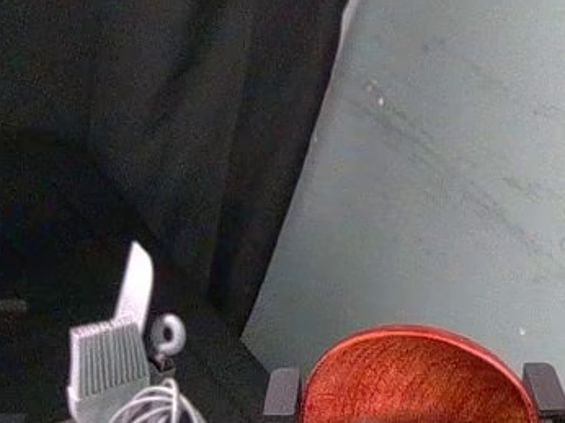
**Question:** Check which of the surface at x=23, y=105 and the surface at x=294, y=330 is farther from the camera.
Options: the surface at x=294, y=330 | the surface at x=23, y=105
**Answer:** the surface at x=294, y=330

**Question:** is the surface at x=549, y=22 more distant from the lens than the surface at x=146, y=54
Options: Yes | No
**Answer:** No

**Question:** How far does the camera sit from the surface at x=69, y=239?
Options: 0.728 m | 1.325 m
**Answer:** 0.728 m

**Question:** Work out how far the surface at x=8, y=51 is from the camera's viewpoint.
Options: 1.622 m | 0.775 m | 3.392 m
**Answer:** 0.775 m

